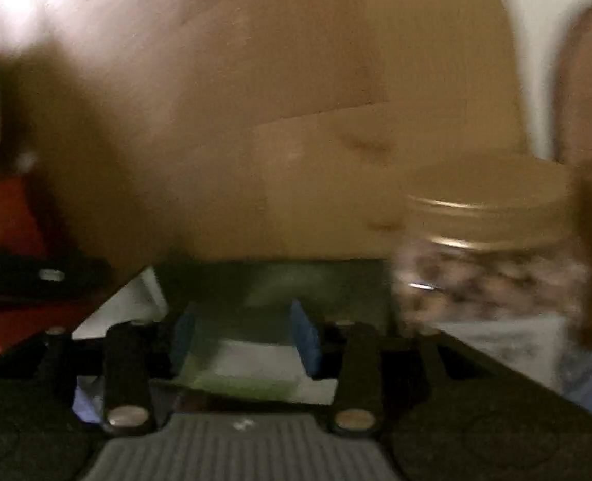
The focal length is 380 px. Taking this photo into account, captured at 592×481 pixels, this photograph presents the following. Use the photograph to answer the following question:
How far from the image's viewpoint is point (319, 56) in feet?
0.74

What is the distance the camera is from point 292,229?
292 mm

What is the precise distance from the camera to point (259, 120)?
0.838 ft

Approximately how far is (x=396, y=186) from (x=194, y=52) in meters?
0.17

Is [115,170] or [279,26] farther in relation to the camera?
[115,170]

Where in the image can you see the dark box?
[267, 284]

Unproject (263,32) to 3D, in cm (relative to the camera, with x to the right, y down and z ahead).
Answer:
(-1.8, -13.5, 22.3)

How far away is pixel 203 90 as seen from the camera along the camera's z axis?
0.830 ft

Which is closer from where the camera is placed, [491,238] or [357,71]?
[491,238]

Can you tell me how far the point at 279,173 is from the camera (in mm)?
271

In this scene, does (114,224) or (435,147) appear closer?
(435,147)

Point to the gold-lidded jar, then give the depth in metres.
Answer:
[488, 245], 0.156 metres

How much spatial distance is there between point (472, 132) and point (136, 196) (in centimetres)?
27.2

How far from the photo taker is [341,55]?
22.1cm

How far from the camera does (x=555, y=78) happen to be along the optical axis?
18.9 centimetres

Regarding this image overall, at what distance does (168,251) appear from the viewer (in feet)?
1.09

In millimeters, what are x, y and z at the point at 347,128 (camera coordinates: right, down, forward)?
(35, -73, 245)

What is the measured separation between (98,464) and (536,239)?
177 millimetres

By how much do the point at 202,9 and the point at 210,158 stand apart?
11.1cm
